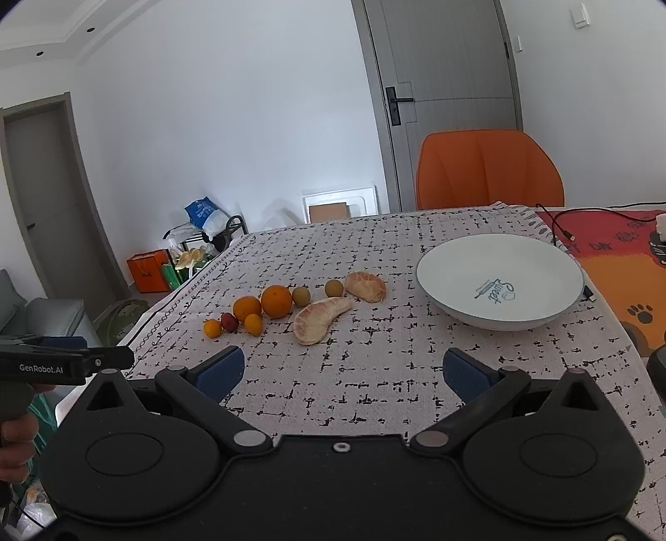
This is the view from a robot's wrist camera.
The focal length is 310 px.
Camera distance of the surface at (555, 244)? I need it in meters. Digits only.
0.40
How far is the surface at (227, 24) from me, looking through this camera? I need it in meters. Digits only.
1.43
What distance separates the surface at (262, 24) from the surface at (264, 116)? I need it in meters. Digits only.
0.64
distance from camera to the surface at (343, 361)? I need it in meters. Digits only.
0.31
